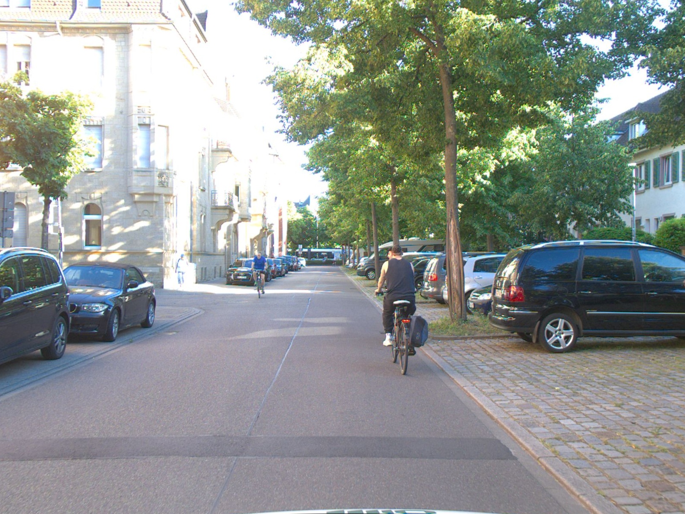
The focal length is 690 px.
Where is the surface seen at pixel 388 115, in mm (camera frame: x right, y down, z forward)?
(1112, -3249, 16617)

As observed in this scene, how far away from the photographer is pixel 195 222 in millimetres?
39237

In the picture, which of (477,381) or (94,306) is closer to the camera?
(477,381)

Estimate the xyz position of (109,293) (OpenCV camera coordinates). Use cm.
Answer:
(-446, 67, 1324)

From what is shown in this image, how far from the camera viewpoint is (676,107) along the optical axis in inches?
501

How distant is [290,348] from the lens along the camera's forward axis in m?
12.0

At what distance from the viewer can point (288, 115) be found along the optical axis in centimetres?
1586

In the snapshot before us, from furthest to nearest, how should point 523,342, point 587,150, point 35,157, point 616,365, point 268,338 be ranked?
point 587,150
point 35,157
point 268,338
point 523,342
point 616,365

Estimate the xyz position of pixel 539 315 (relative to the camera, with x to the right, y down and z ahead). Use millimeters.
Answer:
(3212, 904, 11271)

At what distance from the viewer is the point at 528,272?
11.5 m

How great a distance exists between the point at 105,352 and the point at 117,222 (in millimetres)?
22154

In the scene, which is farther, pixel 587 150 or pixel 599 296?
pixel 587 150

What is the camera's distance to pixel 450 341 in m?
13.1

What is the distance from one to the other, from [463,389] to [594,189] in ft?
52.9

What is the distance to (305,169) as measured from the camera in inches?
1583

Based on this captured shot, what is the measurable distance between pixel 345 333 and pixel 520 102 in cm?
570

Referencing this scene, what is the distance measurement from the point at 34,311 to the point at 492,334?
8.10m

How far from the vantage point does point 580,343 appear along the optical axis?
12.2 m

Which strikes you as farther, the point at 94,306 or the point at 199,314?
the point at 199,314

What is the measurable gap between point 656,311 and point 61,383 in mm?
9001

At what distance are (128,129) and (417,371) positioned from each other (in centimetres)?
2662

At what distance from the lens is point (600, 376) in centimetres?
881

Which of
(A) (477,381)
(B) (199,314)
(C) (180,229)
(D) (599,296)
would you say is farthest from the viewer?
(C) (180,229)
